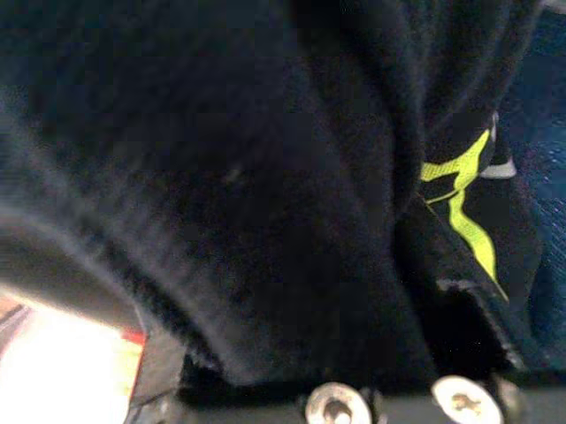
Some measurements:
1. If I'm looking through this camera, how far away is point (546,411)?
Depth: 58 millimetres.
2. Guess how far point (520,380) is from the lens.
About 59 millimetres.
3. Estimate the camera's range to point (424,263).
Roughly 63 millimetres from the viewpoint.
